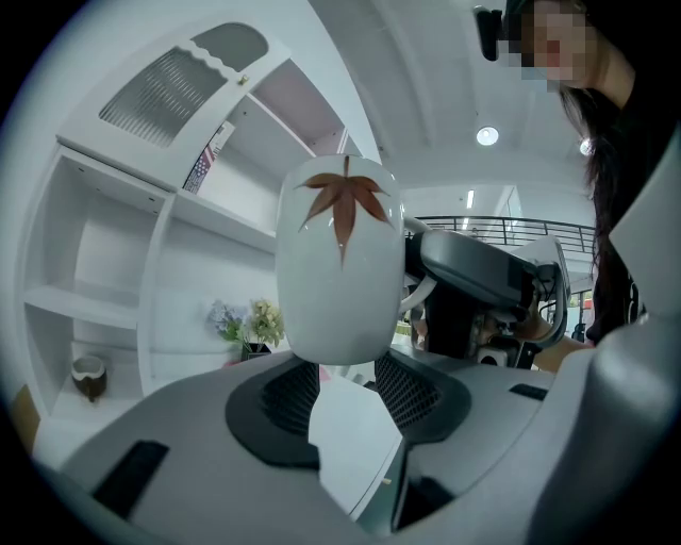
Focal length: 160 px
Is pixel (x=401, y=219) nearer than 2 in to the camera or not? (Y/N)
N
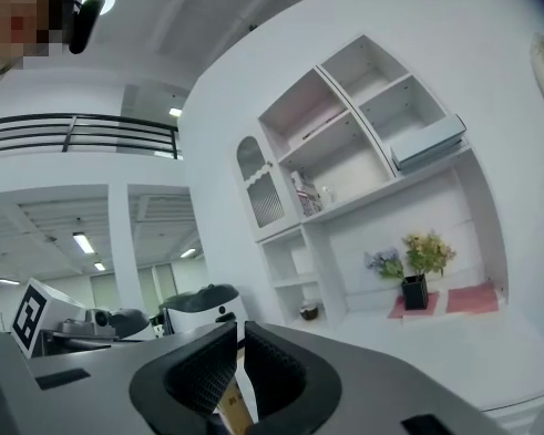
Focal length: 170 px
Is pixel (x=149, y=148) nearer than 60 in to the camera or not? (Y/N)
N
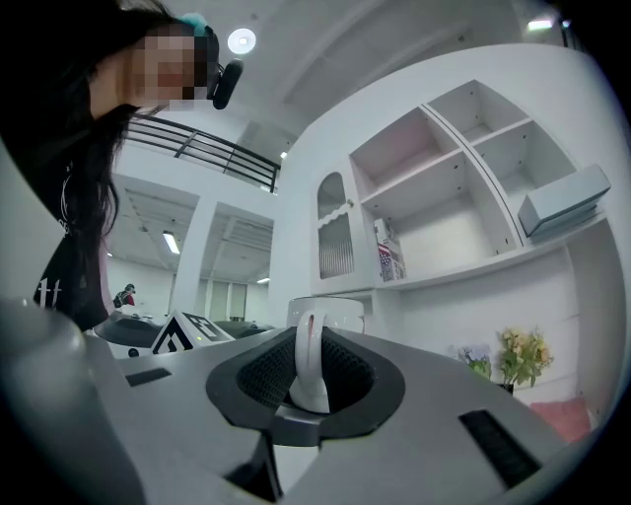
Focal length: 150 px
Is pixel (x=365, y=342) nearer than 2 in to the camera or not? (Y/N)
N
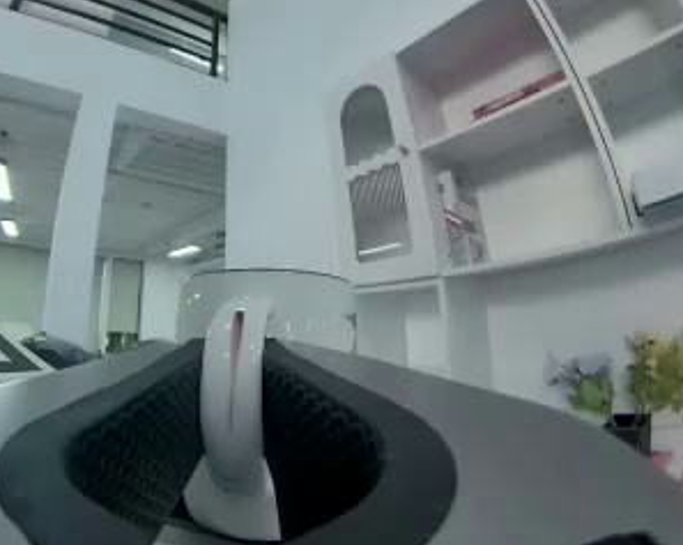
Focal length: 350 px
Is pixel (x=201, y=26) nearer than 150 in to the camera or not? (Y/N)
Y
